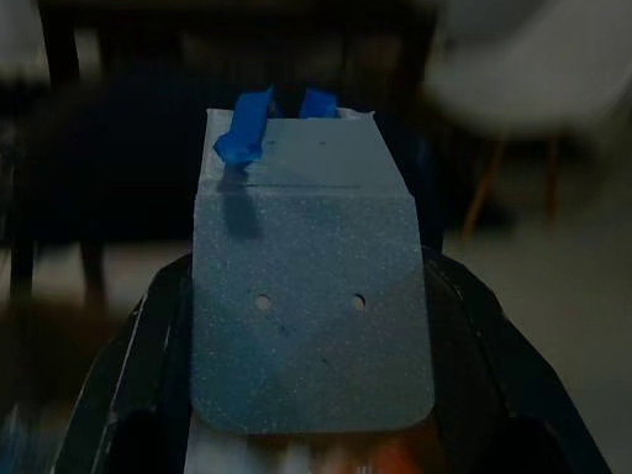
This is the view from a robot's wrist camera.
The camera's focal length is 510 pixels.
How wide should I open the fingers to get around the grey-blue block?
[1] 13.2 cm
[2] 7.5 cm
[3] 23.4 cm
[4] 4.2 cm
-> 4
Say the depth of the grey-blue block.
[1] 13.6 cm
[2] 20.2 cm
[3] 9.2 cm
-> 3
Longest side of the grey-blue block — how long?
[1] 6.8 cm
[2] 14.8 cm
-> 1
